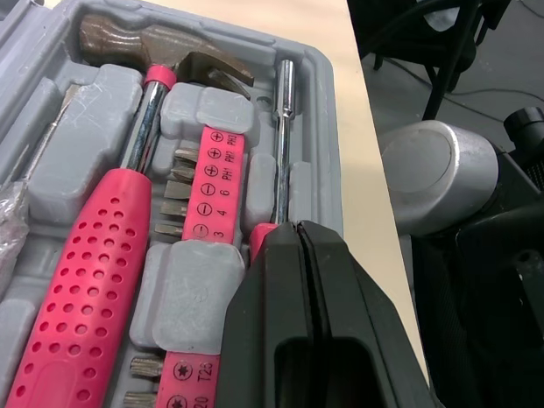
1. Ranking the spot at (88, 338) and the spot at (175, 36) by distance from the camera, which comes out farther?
the spot at (175, 36)
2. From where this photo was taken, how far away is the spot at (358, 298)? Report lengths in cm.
6.3 cm
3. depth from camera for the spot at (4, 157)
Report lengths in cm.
10.3 cm
